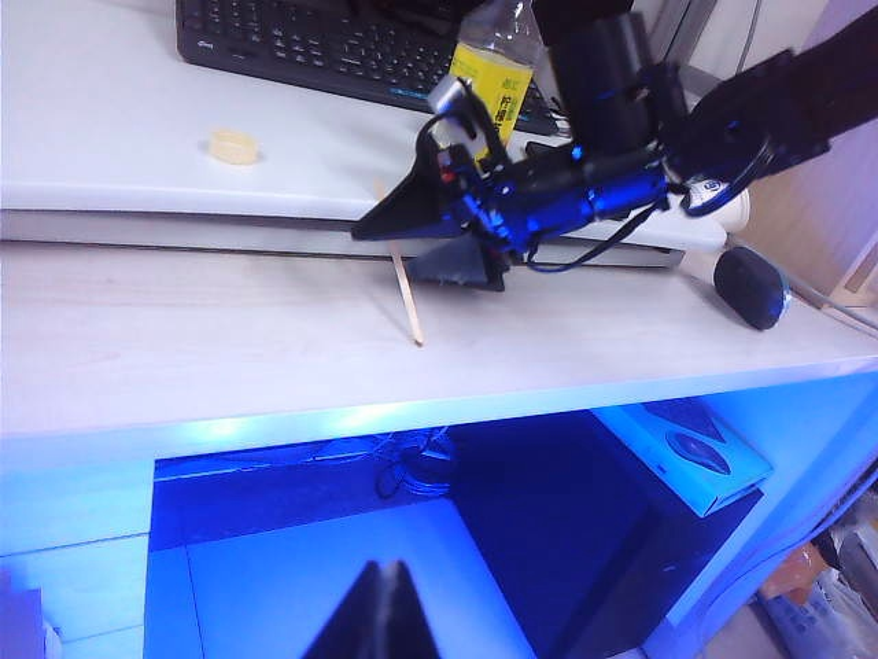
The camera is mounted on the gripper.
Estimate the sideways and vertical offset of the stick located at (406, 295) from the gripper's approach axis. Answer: 2.8 cm left, then 12.5 cm down
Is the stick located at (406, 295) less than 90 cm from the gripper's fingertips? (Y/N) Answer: Y
